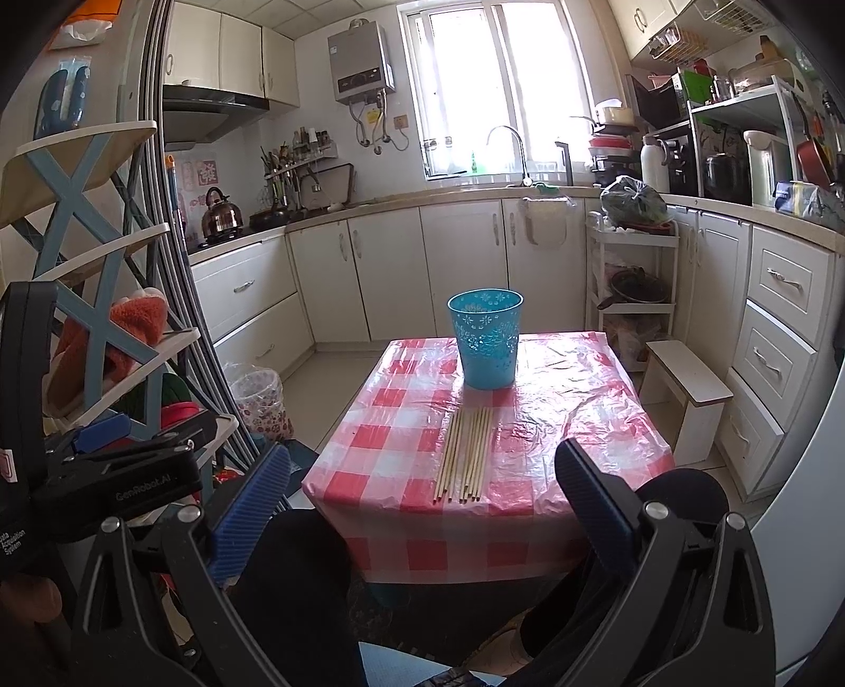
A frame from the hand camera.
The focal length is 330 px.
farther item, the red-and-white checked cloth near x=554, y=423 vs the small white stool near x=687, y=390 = small white stool
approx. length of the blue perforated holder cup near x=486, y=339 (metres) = 0.197
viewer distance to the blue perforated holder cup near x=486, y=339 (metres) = 0.538
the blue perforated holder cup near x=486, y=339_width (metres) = 0.111
